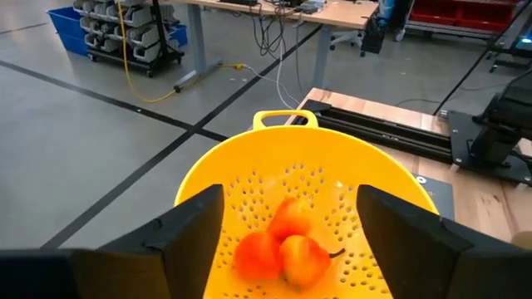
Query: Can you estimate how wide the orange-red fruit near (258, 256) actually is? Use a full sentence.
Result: The width across the orange-red fruit near (258, 256) works out to 1.2 inches.
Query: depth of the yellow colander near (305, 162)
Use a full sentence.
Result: The z-distance from the camera to the yellow colander near (305, 162) is 8.7 inches.
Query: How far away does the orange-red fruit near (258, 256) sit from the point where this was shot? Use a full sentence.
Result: The estimated depth of the orange-red fruit near (258, 256) from the camera is 7.0 inches.
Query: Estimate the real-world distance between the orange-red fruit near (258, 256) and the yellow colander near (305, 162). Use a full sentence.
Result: The vector from the orange-red fruit near (258, 256) to the yellow colander near (305, 162) has a length of 3.3 inches.
